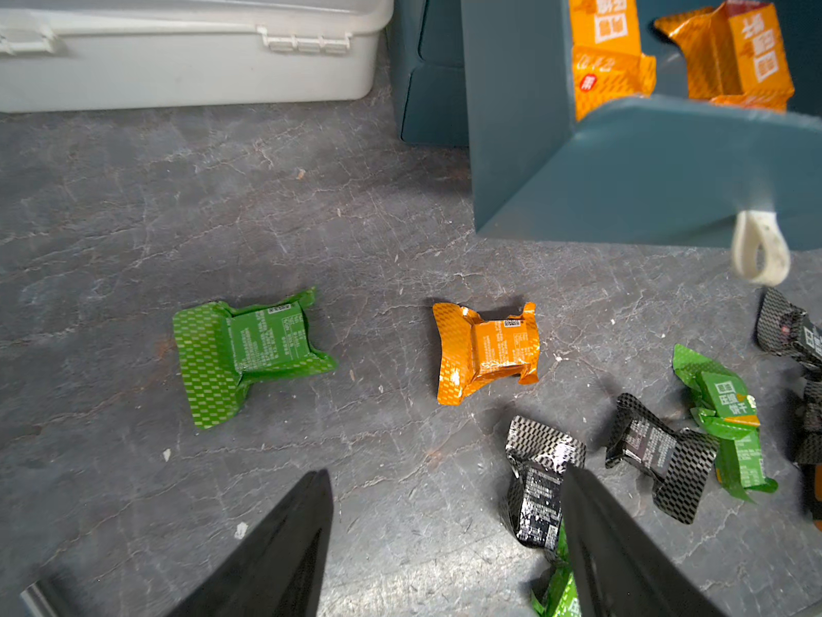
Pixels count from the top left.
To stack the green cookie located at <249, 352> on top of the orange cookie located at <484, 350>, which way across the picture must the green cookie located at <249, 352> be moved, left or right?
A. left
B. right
B.
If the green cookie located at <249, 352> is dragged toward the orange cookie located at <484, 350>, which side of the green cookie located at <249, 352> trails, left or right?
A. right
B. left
B.
